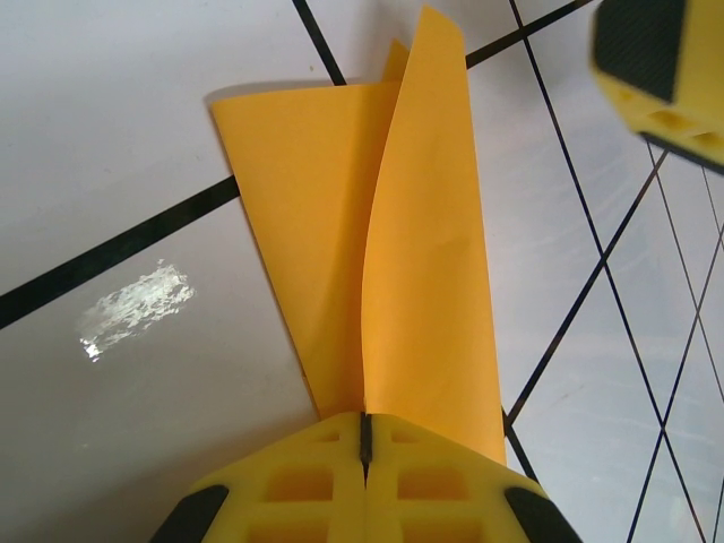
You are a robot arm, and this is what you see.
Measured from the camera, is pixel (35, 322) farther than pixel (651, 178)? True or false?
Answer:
False
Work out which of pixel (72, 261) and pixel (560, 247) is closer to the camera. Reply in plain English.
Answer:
Of pixel (72, 261) and pixel (560, 247), the shallower in depth is pixel (72, 261).
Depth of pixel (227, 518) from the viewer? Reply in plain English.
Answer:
The z-distance from the camera to pixel (227, 518) is 5.6cm.
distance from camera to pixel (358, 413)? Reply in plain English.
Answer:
The depth of pixel (358, 413) is 9.0cm.
